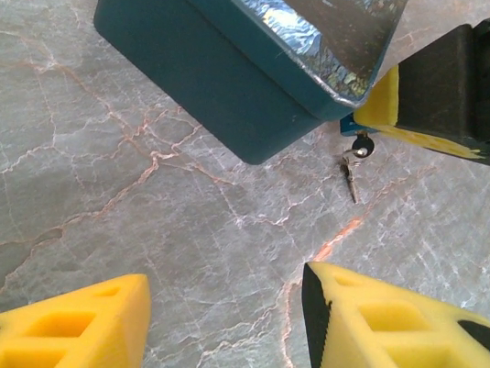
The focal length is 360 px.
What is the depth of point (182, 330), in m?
0.151
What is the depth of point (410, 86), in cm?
18.6
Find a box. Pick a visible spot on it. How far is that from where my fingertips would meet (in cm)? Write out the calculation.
Where the fingertips would meet: at (225, 282), depth ≈ 9.4 cm
Box: at (263, 27), depth ≈ 13.7 cm
Forward = object depth - fingertip depth = 13.7 - 9.4 = 4.3 cm
Right of the fingertips ≈ 1.5 cm
Down from the fingertips ≈ -8.1 cm
Straight-line distance = sqrt(forward^2 + right^2 + down^2) = sqrt(4.3^2 + 1.5^2 + (-8.1)^2) = 9.3 cm
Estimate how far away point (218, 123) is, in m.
0.190
